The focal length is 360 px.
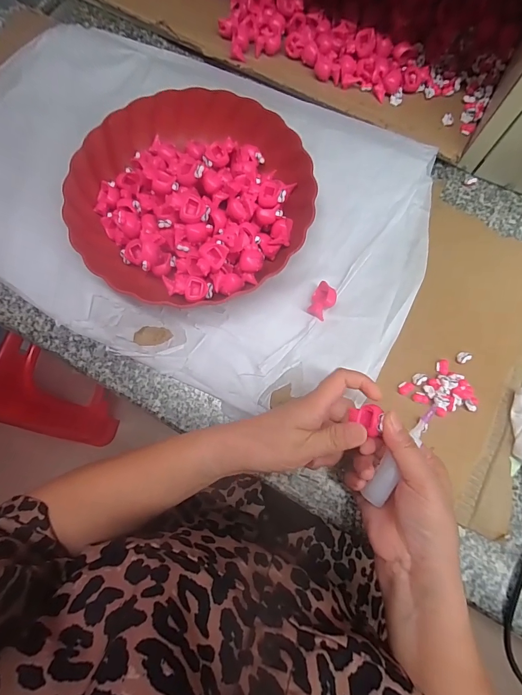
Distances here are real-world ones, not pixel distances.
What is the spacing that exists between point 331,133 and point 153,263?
0.255 meters

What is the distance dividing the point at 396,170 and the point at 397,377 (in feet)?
0.753

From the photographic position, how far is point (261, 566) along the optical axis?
0.255 meters

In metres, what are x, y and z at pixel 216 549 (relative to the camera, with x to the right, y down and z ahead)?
(-0.032, 0.145, 0.256)

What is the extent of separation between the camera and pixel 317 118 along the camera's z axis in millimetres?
417

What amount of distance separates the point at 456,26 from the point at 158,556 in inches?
24.74

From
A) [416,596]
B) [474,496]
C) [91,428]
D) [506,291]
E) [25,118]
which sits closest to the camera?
[416,596]

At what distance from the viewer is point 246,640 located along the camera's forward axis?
199 mm

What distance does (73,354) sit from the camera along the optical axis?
1.191ft

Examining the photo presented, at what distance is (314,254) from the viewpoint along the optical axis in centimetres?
38.3

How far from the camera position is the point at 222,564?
0.239 metres

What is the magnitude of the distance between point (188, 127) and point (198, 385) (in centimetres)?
29.5

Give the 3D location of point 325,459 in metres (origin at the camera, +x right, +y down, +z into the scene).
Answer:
(0.055, 0.095, 0.302)

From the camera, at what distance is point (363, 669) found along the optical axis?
0.688ft

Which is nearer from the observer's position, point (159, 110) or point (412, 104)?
point (159, 110)

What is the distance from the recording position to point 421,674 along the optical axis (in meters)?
0.253

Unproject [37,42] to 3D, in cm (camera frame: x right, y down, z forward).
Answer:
(-28.0, -38.3, 44.5)

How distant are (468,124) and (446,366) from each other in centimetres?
29.5

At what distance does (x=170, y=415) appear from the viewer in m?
0.350

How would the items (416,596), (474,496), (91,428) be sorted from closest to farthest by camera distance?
(416,596) < (474,496) < (91,428)

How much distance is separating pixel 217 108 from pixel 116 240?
18.5 centimetres

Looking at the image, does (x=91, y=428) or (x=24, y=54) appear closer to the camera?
(x=24, y=54)

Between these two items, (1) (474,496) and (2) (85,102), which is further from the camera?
(2) (85,102)
